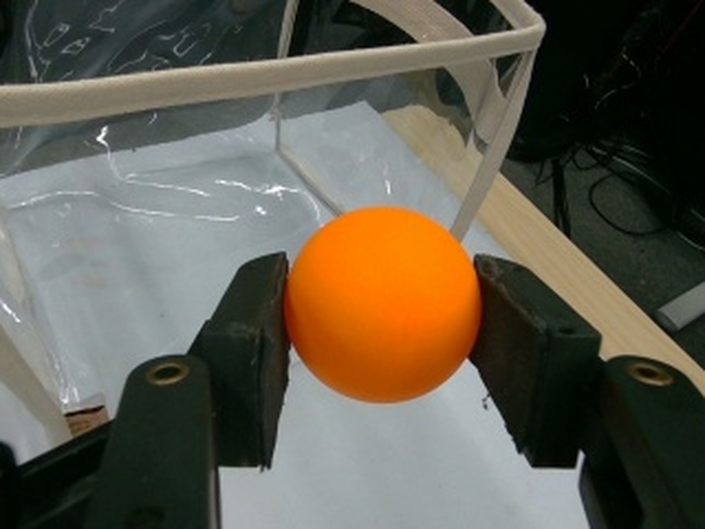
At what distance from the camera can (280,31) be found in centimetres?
33.6

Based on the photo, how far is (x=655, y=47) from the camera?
1554mm

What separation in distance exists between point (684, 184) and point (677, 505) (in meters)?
1.824

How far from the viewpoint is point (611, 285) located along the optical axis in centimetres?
44.4

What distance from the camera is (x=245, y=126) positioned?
443 mm

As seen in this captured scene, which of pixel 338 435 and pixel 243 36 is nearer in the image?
pixel 338 435

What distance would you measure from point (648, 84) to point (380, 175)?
1614 millimetres

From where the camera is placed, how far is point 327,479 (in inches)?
10.83

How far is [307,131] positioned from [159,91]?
340 millimetres

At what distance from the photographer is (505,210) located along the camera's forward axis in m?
0.480

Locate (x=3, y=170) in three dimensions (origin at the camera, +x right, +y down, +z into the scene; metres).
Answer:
(-0.256, -0.069, 0.342)

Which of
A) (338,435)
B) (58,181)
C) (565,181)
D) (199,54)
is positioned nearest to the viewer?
(338,435)

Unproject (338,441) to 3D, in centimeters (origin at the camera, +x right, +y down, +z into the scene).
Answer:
(-0.9, 10.7, 29.0)

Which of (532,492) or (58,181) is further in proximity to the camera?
(58,181)

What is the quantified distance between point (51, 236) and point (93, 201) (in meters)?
0.041

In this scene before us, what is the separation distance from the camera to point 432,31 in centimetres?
29.7

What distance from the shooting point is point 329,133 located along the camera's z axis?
0.461 meters
